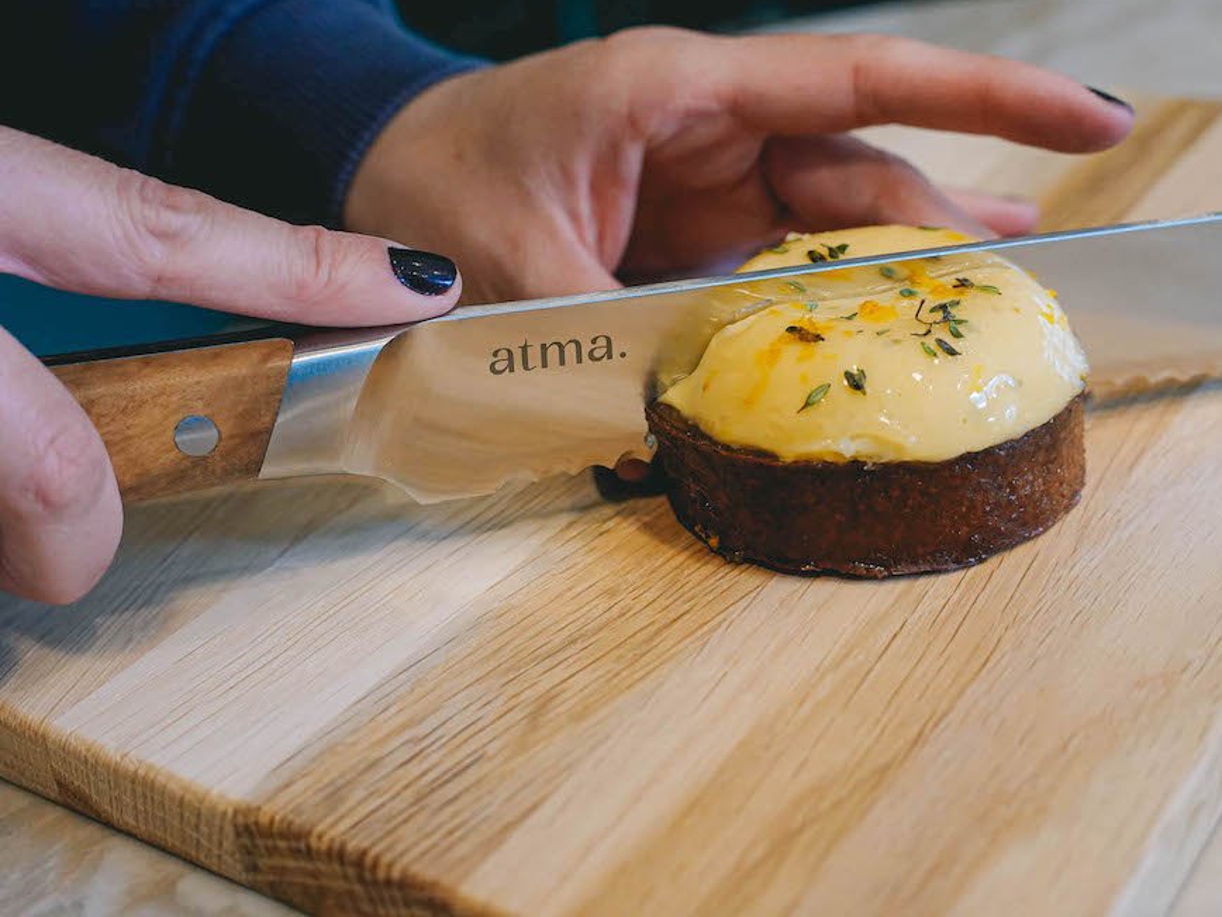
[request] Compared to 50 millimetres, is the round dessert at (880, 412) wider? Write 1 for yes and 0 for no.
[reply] 1
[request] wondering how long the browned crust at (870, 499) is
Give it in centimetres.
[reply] 7.2 centimetres
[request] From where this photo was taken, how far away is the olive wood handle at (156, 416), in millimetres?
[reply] 403 millimetres
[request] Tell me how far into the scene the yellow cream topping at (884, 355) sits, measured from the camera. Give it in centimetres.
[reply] 40.9 centimetres
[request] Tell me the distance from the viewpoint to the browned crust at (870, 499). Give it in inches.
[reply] 16.2 inches
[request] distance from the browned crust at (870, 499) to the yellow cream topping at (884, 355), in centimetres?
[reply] 2.6 centimetres
